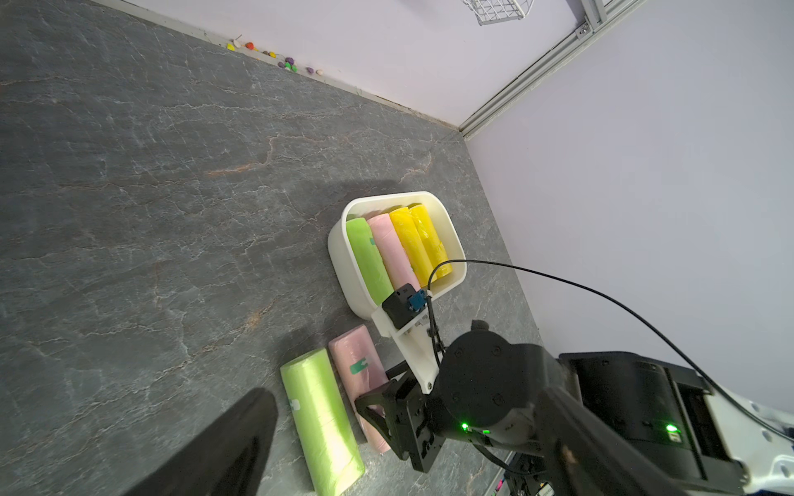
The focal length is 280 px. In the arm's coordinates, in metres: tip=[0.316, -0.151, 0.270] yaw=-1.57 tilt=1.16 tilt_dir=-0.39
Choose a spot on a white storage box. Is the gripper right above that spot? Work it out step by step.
White storage box: pixel (339, 257)
Going straight down, the gripper lands at: (220, 417)
Error right in the image ≈ 0.084 m
Error up in the image ≈ 0.175 m
Image right, in the arm's axes = (cos(yaw), sin(yaw)) = (cos(-1.57), sin(-1.57)) = (0.001, -1.000)
Image up, in the arm's axes = (-sin(yaw), cos(yaw)) = (1.000, 0.001)
Move = error right × image right + error up × image up = 0.084 × (0.001, -1.000) + 0.175 × (1.000, 0.001) = (0.175, -0.084) m
New position = tip + move = (0.316, -0.151) + (0.175, -0.084) = (0.491, -0.235) m
Length of the move = √(0.175² + (-0.084)²) = 0.194 m
Lined up (within 0.02 m)? 0.194 ≥ 0.02, so no
